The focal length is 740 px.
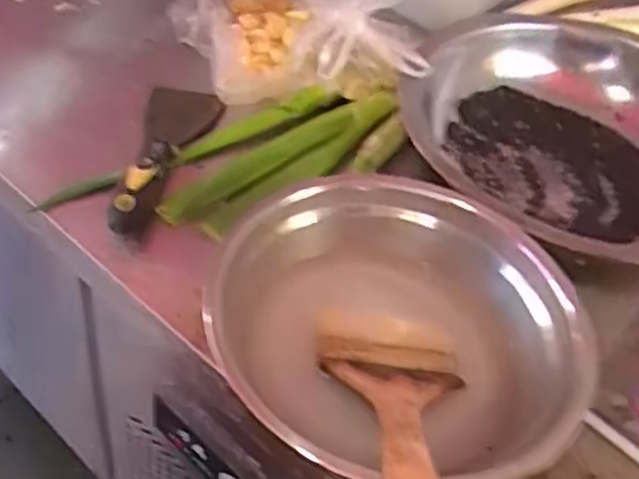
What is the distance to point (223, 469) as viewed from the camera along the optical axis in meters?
0.65

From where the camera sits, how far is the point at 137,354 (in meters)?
0.62

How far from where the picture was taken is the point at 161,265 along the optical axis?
1.810 ft

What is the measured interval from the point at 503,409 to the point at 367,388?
0.08 metres

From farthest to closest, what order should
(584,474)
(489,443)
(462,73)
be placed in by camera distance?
(584,474)
(462,73)
(489,443)

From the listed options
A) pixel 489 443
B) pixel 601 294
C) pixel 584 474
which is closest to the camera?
pixel 489 443

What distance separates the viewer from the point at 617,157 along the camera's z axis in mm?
699

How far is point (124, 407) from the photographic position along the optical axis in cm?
76.6

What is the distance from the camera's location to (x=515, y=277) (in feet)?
1.61

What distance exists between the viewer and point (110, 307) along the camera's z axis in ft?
1.91

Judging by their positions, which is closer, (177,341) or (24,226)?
(177,341)

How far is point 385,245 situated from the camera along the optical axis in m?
0.56

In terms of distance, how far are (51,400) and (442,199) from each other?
676mm

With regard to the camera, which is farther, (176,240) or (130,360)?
(130,360)

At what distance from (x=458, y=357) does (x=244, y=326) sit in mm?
146

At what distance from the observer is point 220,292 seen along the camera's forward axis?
0.54 m

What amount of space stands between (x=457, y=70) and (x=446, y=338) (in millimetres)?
303

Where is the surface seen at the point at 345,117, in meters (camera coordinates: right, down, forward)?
(0.018, -0.108, 0.672)

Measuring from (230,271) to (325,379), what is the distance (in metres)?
0.11

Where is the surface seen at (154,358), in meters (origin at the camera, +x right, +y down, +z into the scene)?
(-0.140, 0.100, 0.600)

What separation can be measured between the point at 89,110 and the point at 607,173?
45.0 centimetres

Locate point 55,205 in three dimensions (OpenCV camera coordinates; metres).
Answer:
(-0.217, -0.028, 0.576)

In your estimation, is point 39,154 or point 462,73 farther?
point 462,73
